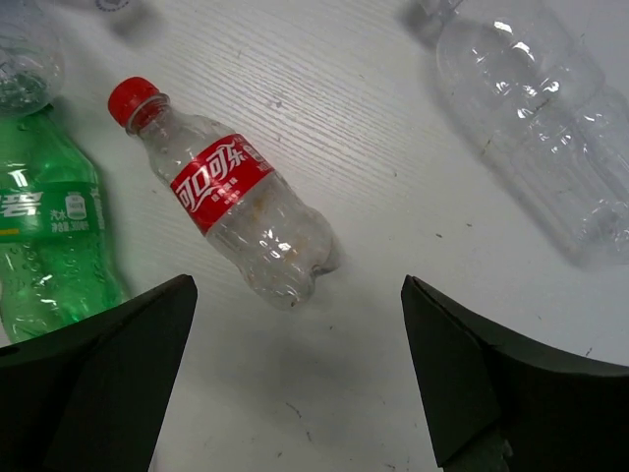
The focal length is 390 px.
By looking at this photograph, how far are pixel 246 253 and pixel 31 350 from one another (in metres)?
0.138

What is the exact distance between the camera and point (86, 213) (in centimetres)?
22.4

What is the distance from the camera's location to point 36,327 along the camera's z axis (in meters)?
0.215

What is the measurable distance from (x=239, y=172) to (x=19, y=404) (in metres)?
0.154

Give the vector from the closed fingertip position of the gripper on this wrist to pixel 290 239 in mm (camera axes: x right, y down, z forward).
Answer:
(-7, -18, 68)

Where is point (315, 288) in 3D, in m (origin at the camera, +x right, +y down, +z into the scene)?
(0.001, 0.032, 0.267)

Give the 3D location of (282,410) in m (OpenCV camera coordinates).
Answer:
(-0.023, 0.122, 0.277)

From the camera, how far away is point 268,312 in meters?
0.269

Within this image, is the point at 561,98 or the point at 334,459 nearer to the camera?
the point at 561,98

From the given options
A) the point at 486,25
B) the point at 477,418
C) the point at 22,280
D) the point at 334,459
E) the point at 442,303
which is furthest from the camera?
the point at 334,459

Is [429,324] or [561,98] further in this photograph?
[561,98]

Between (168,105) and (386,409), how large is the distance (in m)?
0.250

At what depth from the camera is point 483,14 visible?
248 mm

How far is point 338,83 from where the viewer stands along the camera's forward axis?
0.827 ft

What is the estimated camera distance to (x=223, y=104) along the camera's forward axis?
0.253m

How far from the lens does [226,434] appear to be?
27.9cm

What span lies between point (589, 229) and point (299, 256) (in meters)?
0.206

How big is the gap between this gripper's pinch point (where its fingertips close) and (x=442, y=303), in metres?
0.057

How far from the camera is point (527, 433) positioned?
0.213 ft

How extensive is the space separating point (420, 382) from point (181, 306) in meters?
0.085

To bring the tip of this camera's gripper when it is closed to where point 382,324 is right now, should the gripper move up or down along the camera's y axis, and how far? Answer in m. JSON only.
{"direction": "down", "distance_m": 0.042}

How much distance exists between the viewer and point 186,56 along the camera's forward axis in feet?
0.817

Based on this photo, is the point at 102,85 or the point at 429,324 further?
the point at 102,85

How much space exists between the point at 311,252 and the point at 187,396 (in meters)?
0.149

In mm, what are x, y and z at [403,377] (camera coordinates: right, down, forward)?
(64, 97, 276)

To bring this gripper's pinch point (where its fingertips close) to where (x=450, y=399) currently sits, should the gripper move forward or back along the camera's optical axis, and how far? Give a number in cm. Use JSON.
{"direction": "back", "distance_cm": 5.0}

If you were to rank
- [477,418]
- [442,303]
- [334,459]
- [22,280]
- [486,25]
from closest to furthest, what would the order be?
[477,418]
[442,303]
[22,280]
[486,25]
[334,459]
